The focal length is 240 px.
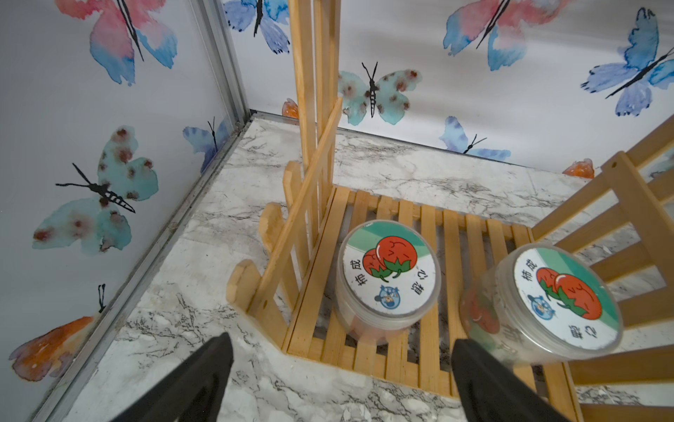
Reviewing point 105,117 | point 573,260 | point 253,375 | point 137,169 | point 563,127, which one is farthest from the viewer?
point 563,127

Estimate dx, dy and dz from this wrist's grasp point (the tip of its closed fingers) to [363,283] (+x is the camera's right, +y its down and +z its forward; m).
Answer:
(0.017, -0.002, 0.081)

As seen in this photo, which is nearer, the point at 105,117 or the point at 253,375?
the point at 253,375

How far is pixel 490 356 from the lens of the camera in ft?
0.272

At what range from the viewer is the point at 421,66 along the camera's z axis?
14.60 inches

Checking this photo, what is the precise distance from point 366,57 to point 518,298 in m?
0.369

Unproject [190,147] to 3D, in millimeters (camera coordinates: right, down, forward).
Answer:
(-258, -108, 405)

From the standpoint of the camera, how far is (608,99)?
34.9 centimetres

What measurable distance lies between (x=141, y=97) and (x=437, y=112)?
0.450 meters

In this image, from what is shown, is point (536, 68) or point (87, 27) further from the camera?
point (536, 68)

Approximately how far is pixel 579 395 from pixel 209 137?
0.611m

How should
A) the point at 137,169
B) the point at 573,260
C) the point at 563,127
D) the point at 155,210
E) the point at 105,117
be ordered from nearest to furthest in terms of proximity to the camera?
the point at 573,260 < the point at 105,117 < the point at 137,169 < the point at 155,210 < the point at 563,127

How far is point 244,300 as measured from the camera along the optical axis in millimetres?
120

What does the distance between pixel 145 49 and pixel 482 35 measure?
455 millimetres

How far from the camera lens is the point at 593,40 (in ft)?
1.013

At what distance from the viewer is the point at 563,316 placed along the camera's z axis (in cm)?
17.2

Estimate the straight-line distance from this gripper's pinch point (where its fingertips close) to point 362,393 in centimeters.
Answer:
17.9

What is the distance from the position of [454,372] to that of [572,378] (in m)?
0.257

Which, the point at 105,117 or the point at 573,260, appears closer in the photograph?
the point at 573,260

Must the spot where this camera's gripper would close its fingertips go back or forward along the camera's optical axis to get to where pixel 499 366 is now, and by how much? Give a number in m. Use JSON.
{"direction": "back", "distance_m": 0.018}

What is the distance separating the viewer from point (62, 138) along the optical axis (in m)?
0.249

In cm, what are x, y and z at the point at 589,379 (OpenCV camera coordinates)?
(23.7, 14.6, 22.3)

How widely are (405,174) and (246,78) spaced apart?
341 mm

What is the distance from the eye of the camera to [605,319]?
172mm

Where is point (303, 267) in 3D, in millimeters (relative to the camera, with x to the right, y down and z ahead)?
(-39, 53, 254)

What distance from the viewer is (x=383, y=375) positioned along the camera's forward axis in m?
0.225

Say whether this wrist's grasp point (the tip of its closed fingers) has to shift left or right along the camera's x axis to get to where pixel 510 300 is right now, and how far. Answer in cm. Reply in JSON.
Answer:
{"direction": "right", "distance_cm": 13.2}
